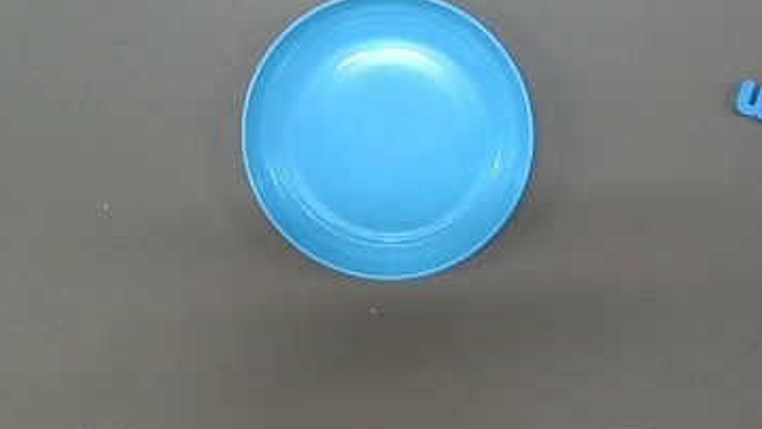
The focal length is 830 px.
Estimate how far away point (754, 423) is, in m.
0.61
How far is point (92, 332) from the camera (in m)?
0.60
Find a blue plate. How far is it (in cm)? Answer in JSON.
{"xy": [389, 134], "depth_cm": 57.5}
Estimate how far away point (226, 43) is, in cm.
57.4
